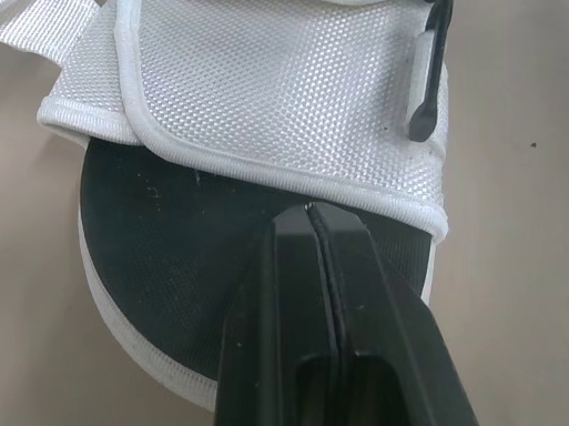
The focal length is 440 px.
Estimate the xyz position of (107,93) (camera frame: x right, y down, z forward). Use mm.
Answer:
(-50, -34, 119)

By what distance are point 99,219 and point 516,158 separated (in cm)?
13.0

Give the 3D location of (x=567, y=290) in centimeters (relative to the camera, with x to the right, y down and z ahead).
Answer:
(8.1, 2.2, 12.6)

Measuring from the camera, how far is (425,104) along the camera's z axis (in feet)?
0.321

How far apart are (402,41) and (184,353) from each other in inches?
3.71

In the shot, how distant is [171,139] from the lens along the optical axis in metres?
0.107

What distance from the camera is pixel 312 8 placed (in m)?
0.120

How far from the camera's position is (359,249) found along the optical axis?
6.9cm

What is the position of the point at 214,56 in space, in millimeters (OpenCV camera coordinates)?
(-19, -44, 120)

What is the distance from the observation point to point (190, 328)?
91 millimetres

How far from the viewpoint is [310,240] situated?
7.3 centimetres

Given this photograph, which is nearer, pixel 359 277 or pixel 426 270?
pixel 359 277

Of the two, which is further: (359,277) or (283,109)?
(283,109)

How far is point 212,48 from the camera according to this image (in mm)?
121

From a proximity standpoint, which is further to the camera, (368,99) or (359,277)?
(368,99)

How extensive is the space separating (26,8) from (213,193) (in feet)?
0.334

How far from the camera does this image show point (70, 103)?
118mm

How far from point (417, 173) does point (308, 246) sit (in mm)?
44

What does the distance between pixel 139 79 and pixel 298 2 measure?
0.163ft

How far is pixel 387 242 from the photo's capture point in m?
0.101

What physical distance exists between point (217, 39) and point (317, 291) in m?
0.088
